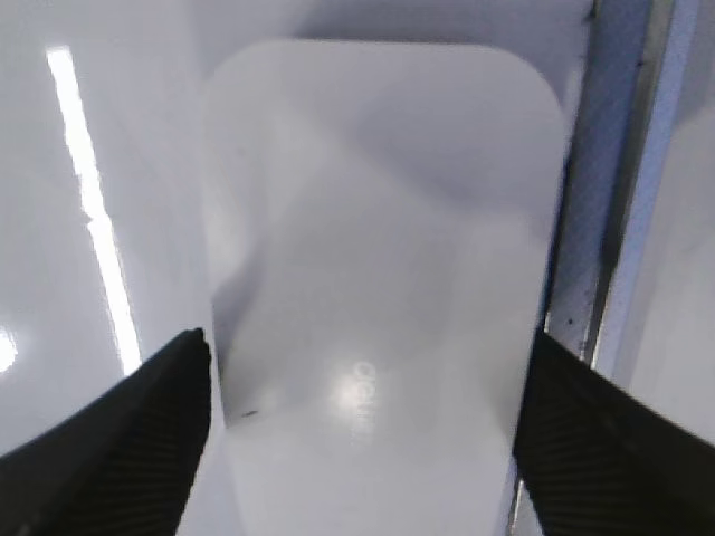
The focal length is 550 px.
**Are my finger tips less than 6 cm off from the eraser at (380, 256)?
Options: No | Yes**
Yes

